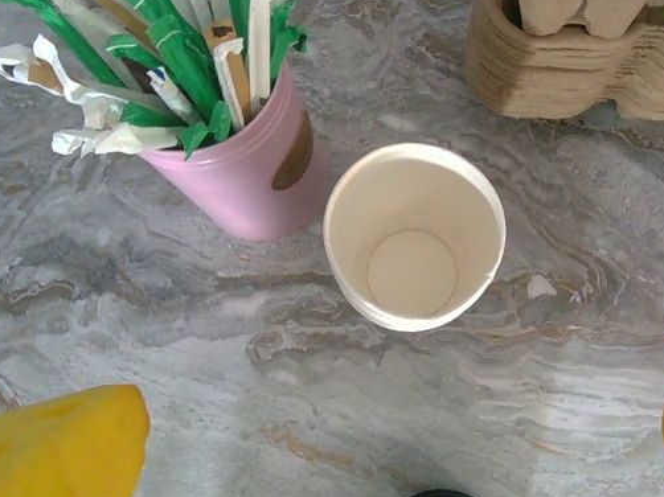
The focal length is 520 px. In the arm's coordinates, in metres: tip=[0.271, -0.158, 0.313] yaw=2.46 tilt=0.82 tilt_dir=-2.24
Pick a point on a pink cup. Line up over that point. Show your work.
Pink cup: pixel (259, 181)
Where the gripper would land: (410, 418)
Error right in the image ≈ -0.092 m
Error up in the image ≈ 0.138 m
Image right, in the arm's axes = (cos(yaw), sin(yaw)) = (cos(2.46), sin(2.46)) = (-0.777, 0.630)
Image up, in the arm's axes = (-sin(yaw), cos(yaw)) = (-0.630, -0.777)
Move = error right · image right + error up · image up = -0.092 · (-0.777, 0.630) + 0.138 · (-0.630, -0.777) = (-0.015, -0.165) m
New position = tip + move = (0.271, -0.158) + (-0.015, -0.165) = (0.256, -0.323) m
Distance to move = √((-0.015)² + (-0.165)²) = 0.166 m
Lined up already (within 0.02 m)? 0.166 ≥ 0.02, so no
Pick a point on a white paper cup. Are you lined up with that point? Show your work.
White paper cup: pixel (415, 216)
Where the gripper would land: (410, 418)
Error right in the image ≈ 0.006 m
Error up in the image ≈ 0.122 m
Image right, in the arm's axes = (cos(yaw), sin(yaw)) = (cos(2.46), sin(2.46)) = (-0.777, 0.630)
Image up, in the arm's axes = (-sin(yaw), cos(yaw)) = (-0.630, -0.777)
Move = error right · image right + error up · image up = 0.006 · (-0.777, 0.630) + 0.122 · (-0.630, -0.777) = (-0.082, -0.091) m
New position = tip + move = (0.271, -0.158) + (-0.082, -0.091) = (0.189, -0.249) m
Distance to move = √((-0.082)² + (-0.091)²) = 0.122 m
Lined up (within 0.02 m)? 0.122 ≥ 0.02, so no
